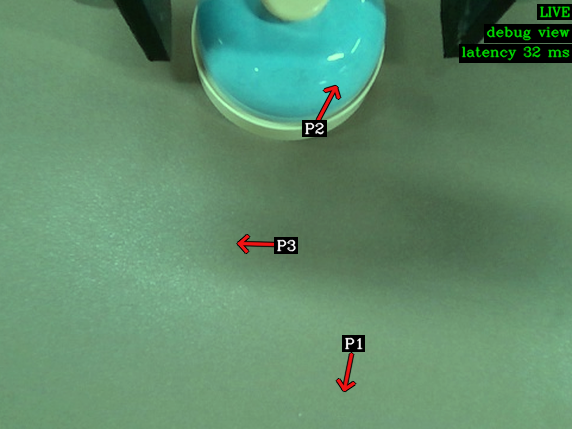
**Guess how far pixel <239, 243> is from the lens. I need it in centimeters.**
Approx. 15.5 cm.

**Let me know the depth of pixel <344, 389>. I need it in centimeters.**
Approx. 15.3 cm.

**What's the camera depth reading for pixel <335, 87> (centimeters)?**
Approx. 13.6 cm.

